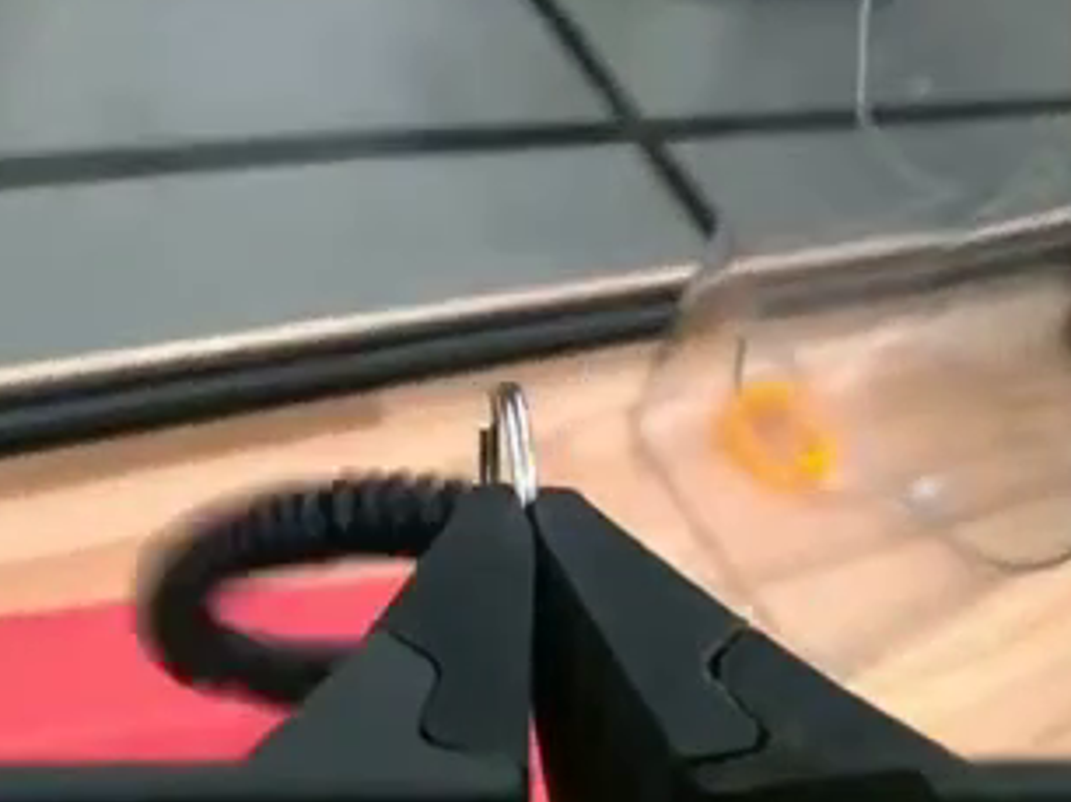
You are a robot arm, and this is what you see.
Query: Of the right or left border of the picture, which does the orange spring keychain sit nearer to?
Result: right
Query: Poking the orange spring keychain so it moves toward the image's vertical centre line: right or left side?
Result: right
